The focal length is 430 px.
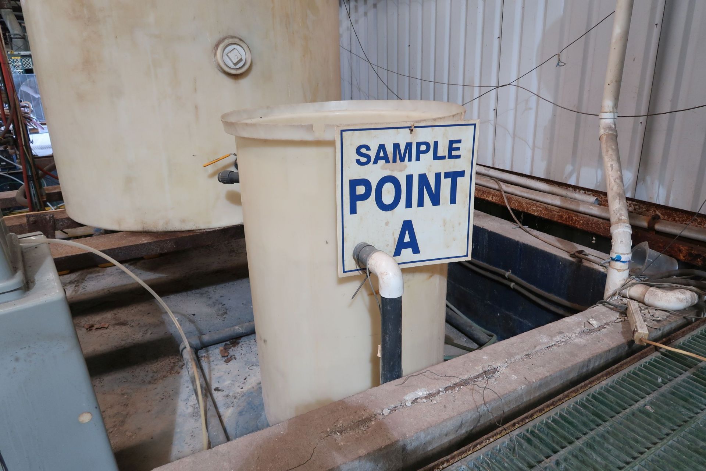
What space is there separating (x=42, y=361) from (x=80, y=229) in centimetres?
282

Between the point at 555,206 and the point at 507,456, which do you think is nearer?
the point at 507,456

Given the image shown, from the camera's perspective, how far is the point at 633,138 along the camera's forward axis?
2.35m

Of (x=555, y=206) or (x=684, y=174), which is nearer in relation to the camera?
(x=684, y=174)

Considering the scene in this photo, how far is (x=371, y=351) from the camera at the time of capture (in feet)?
4.64

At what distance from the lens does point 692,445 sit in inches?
40.9

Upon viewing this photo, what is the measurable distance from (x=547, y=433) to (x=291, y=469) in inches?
24.9

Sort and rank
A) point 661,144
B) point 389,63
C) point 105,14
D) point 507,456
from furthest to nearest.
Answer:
point 389,63 → point 661,144 → point 105,14 → point 507,456

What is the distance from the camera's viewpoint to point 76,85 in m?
1.99

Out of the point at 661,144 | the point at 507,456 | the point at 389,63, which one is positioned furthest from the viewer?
the point at 389,63

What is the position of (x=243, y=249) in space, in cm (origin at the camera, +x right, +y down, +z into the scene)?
(-99, 13, 392)

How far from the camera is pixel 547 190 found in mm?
2797

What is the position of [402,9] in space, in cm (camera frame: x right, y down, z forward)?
(46, -212, 406)

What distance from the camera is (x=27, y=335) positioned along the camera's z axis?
3.17 feet

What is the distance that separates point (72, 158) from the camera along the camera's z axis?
7.16 ft

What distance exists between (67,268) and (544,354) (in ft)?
7.32

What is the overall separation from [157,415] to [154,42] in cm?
173

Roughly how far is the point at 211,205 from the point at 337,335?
50.4 inches

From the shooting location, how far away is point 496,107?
3211 millimetres

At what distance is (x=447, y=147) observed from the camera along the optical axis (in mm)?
1209

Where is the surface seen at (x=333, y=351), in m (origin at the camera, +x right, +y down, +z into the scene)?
(-0.06, 0.37, 1.38)

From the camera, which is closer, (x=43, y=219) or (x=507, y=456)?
(x=507, y=456)

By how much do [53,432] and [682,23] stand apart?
293 centimetres
